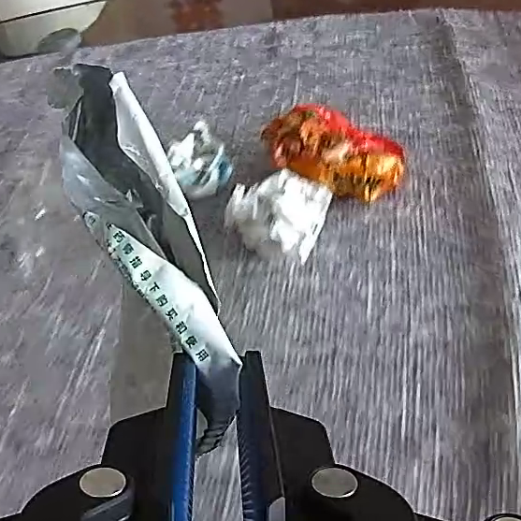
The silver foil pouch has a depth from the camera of 13 cm.
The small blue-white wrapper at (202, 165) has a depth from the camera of 31 cm.
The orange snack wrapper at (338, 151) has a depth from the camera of 27 cm.
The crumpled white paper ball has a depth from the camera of 26 cm.
